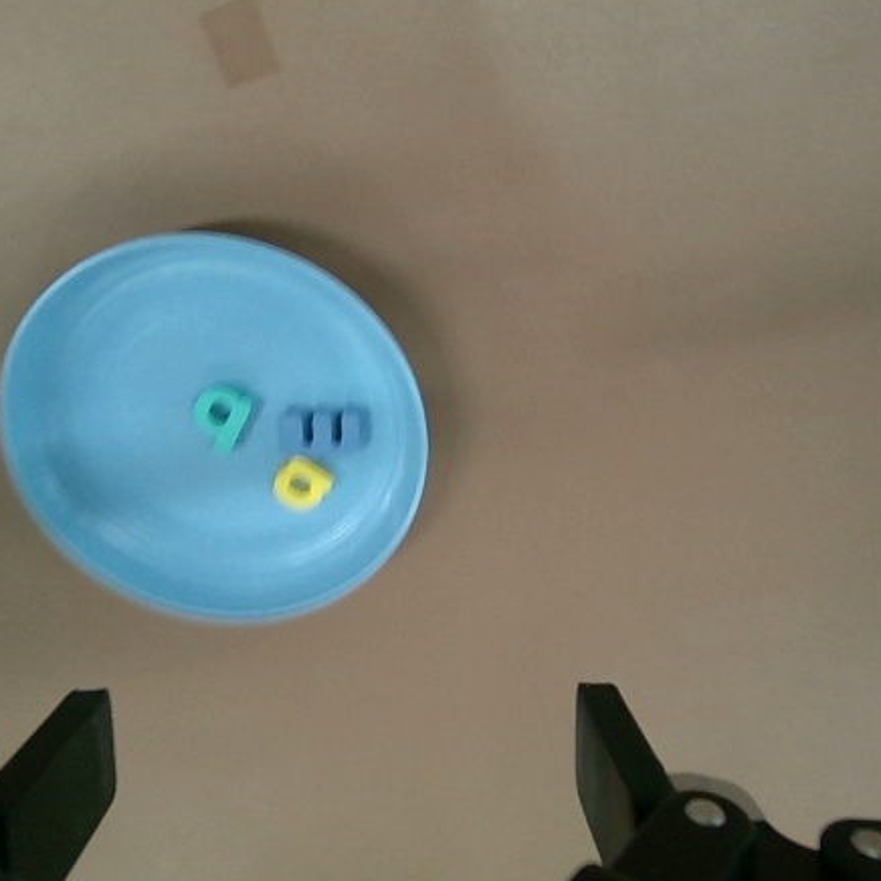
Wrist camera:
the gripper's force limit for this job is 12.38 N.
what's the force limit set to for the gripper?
12.38 N
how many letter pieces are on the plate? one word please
three
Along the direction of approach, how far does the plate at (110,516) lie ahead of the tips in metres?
0.230 meters
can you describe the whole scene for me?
a round blue plate sits on a plain brownish surface, with a few small colorful letter-shaped pieces on it. dark gripper fingers poke in from the bottom corners, and there's a small darker brown patch near the top left.
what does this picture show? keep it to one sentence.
it shows a blue plate holding small toy letters on a tan surface, with black gripper parts at the bottom edge.
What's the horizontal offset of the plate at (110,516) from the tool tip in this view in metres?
Left: 0.136 meters
